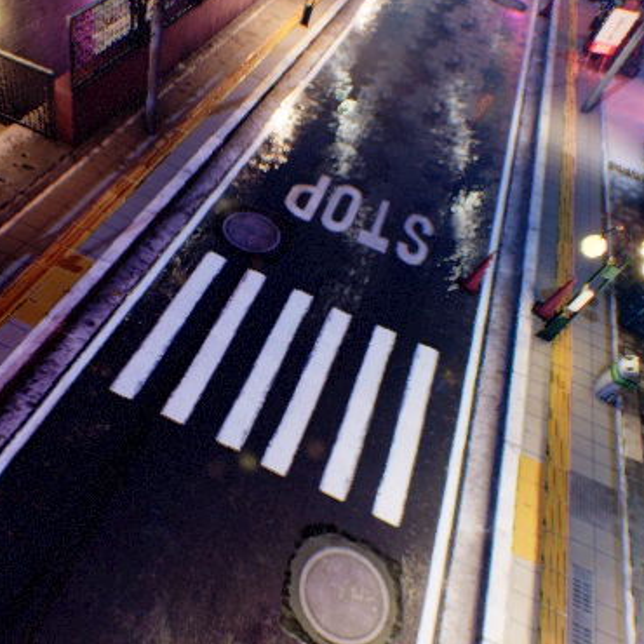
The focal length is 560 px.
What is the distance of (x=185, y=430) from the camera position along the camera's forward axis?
22.7 ft

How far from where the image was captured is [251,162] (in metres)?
11.2

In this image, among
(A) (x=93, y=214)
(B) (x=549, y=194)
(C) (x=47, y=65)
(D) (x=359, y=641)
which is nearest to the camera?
(D) (x=359, y=641)

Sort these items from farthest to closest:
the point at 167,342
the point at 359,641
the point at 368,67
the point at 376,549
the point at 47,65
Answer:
the point at 368,67
the point at 47,65
the point at 167,342
the point at 376,549
the point at 359,641

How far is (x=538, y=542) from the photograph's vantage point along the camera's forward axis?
730 cm

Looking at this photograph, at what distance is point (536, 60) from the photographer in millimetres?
19149

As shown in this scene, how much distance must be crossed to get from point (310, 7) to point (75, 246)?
10567 mm

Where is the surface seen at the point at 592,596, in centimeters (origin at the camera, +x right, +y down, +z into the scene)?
(315, 329, 706)

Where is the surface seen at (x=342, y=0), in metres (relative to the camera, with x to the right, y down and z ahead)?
(0.42, -9.63, 17.61)

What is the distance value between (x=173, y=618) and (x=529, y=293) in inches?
320

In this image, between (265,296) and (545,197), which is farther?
(545,197)

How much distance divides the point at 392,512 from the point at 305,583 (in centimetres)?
152

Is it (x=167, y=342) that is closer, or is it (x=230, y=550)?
(x=230, y=550)

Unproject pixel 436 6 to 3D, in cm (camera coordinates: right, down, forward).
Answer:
(359, -1055, 2013)

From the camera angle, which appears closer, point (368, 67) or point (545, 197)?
point (545, 197)

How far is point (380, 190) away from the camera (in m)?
11.9

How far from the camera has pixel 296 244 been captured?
9.99 metres

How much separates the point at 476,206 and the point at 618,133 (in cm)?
660

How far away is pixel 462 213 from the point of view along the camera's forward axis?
39.9 feet

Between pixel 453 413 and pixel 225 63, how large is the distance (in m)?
9.64

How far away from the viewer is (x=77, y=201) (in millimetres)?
8731

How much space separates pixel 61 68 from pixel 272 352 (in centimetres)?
764

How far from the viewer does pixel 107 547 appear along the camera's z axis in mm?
5703
